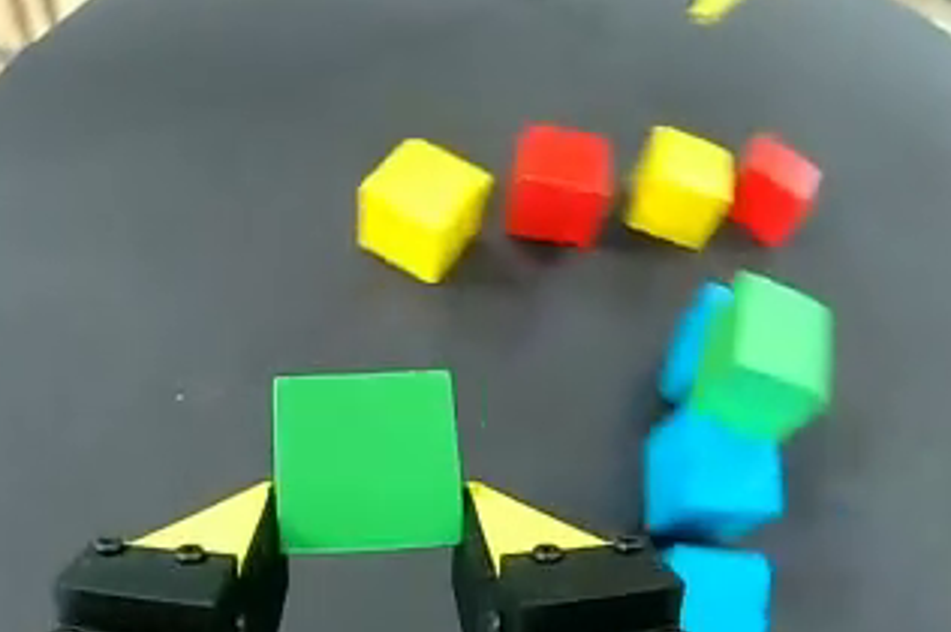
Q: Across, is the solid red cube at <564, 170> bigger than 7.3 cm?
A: nope
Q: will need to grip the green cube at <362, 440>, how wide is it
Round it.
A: 3 cm
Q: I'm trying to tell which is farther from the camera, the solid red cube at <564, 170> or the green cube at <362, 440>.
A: the solid red cube
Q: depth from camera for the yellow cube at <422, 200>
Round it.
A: 20 cm
